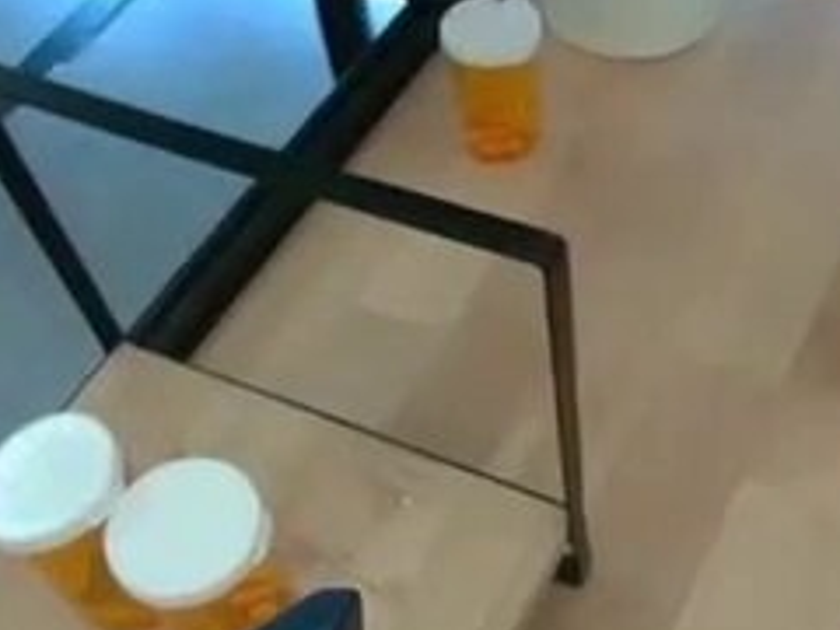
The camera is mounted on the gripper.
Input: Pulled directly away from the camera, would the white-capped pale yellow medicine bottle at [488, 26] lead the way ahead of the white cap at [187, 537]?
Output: Yes
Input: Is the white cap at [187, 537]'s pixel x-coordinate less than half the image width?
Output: Yes
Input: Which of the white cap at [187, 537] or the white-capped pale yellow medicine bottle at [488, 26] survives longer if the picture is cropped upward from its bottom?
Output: The white-capped pale yellow medicine bottle
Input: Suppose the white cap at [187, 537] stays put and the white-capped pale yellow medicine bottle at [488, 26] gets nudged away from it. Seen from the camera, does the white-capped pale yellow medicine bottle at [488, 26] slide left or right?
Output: Right
